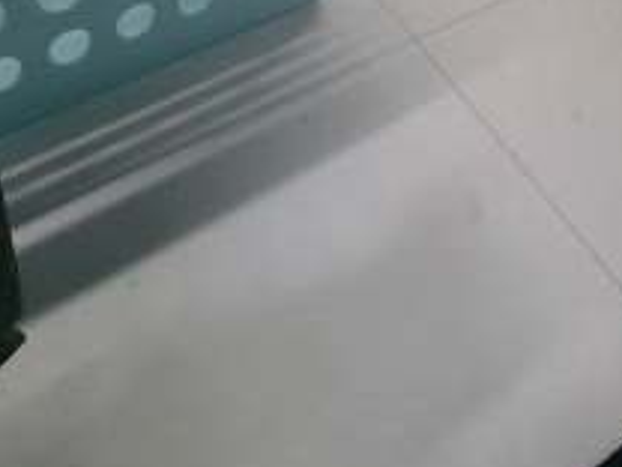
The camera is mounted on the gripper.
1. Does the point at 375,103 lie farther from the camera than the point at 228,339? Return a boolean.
true
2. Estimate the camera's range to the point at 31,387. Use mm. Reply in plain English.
The point at 31,387 lies at roughly 122mm from the camera.
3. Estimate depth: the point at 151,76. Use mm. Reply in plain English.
The point at 151,76 lies at roughly 158mm from the camera.
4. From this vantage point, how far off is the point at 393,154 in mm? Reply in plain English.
The image puts the point at 393,154 at a depth of 161mm.
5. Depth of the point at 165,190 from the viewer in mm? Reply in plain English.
The distance between the lens and the point at 165,190 is 145mm.
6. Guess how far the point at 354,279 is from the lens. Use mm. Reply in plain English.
The distance between the lens and the point at 354,279 is 144mm.
